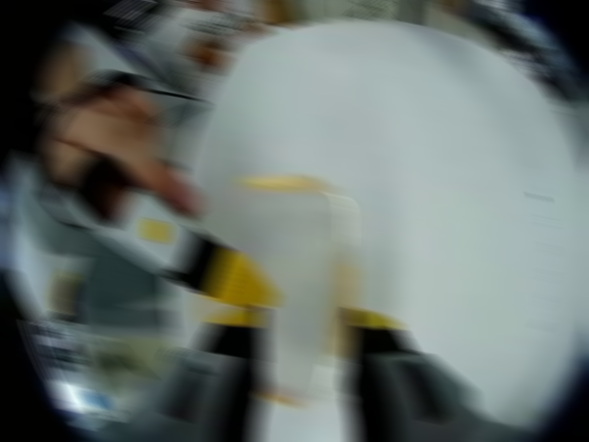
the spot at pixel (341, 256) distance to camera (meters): 0.188
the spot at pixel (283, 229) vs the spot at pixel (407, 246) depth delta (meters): 0.034
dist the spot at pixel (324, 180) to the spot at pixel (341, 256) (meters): 0.083
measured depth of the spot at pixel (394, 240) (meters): 0.178
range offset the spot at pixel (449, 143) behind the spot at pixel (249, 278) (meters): 0.085
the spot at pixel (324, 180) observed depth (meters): 0.207
